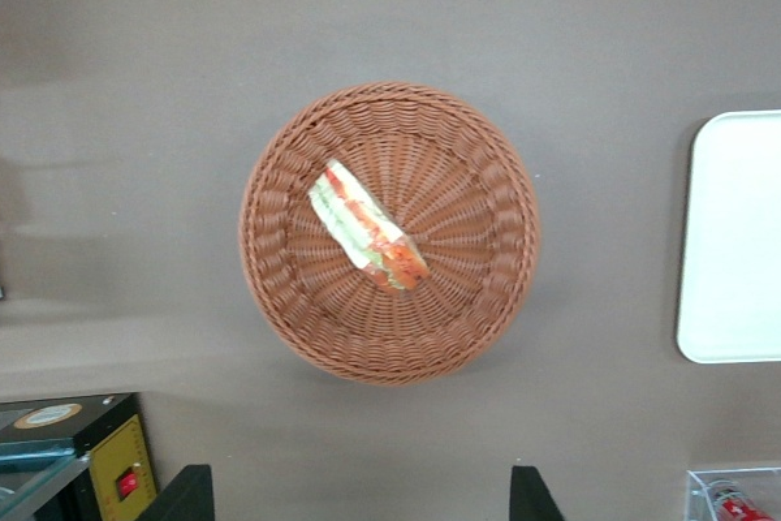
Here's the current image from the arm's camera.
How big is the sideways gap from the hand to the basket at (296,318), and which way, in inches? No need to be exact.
Roughly 4 in left for the basket at (296,318).

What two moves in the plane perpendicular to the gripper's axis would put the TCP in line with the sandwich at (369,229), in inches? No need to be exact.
You'd move 1 in left and 3 in up.

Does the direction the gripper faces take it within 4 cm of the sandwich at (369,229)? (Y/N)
N.

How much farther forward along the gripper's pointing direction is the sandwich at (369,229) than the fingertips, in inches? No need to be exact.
Looks like 12 in.

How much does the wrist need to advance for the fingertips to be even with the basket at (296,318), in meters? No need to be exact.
Estimated 0.37 m.

